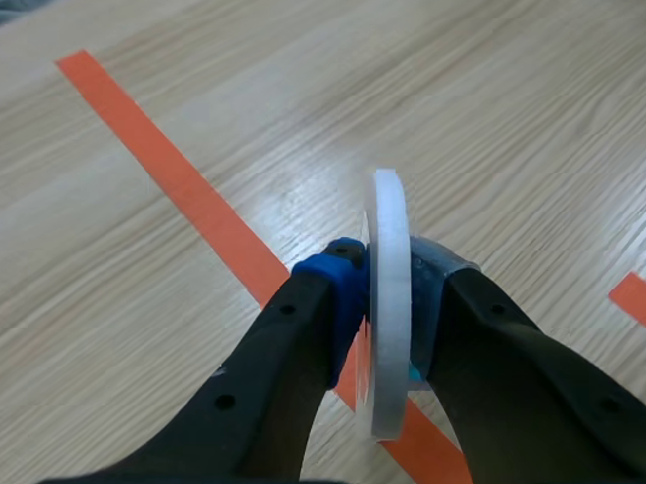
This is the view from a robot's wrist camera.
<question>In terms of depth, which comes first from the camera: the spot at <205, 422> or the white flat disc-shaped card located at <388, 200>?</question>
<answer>The spot at <205, 422></answer>
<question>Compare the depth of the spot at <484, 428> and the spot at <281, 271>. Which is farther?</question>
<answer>The spot at <281, 271></answer>
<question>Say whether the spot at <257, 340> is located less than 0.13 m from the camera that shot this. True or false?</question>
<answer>True</answer>
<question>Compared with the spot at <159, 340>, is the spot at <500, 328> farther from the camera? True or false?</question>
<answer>False</answer>
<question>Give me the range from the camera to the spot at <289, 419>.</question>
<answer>0.082 m</answer>
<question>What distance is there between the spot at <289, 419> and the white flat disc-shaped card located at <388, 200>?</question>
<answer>0.058 m</answer>
